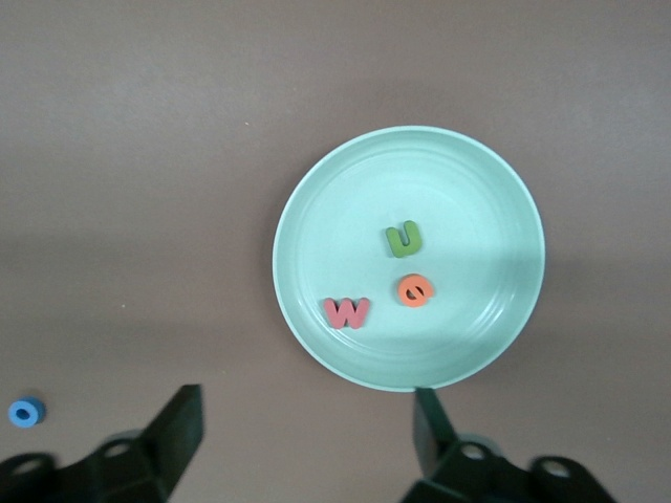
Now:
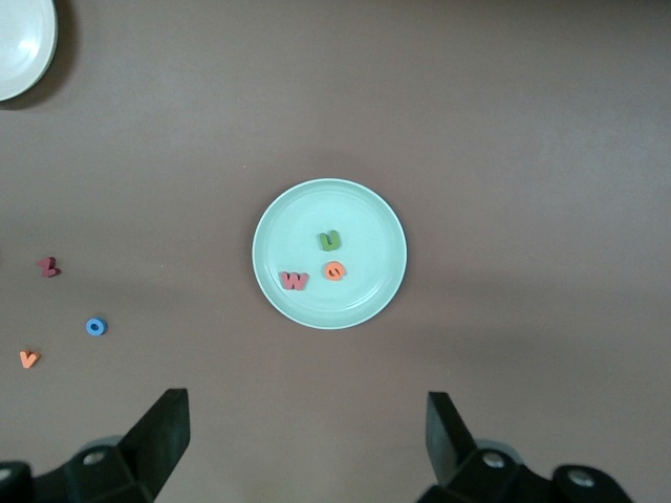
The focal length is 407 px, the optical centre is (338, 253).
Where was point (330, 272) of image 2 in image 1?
[409, 294]
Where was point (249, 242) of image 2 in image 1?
[265, 254]
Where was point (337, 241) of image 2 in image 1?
[416, 239]
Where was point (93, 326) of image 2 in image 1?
[21, 413]
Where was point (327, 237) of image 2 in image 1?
[399, 233]
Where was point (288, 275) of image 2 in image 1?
[337, 303]
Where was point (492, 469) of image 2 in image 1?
on the gripper
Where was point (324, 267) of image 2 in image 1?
[397, 286]
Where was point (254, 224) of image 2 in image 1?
[272, 223]
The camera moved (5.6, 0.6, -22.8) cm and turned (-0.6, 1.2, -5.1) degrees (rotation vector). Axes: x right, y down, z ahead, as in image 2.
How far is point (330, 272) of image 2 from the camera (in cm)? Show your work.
Same point in image 1: (409, 294)
Lens distortion: small
Without the rotation = (409, 294) rotated by (0.6, -1.2, 5.1) degrees = (396, 295)
Shift in x = 396 − 330 = 66 px
Pixels from centre = 396 − 338 = 58 px
Depth = (focal length × move right − pixels from centre × move ahead) / shift = (407 × 5.6 − 58 × (-22.8)) / 66 = (2279.2 − (-1322.4)) / 66 = 3601.6 / 66 = 54.6 cm
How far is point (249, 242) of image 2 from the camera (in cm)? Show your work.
Same point in image 1: (265, 254)
Lens distortion: small
Without the rotation = (265, 254) rotated by (0.6, -1.2, 5.1) degrees = (257, 243)
Shift in x = 257 − 249 = 8 px, too small to triangulate
Depth ≈ 54.8 cm
